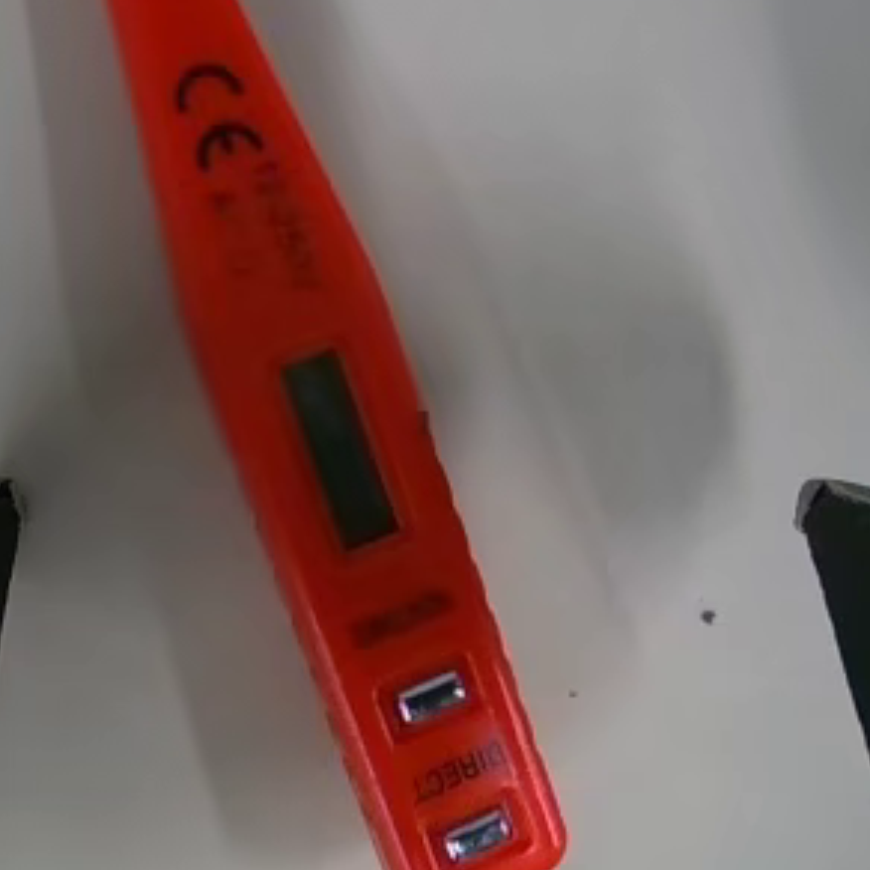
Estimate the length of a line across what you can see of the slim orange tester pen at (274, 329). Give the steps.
Physical span ~ 1.6 cm
Edge pixels: (197, 358), (382, 291)
Span in the image = sqrt((382 - 197)**2 + (358 - 291)**2) = 197 px
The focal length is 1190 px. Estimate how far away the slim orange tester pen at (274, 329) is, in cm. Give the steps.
Distance from the camera = focal length * physical span / span in the image = 1190 * 1.6 / 197 = 9.7 cm
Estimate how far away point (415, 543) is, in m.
0.10
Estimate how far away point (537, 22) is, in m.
0.11
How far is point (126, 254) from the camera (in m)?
0.10
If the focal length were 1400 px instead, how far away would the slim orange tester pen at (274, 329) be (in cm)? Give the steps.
Distance from the camera = focal length * physical span / span in the image = 1400 * 1.6 / 197 = 11.4 cm
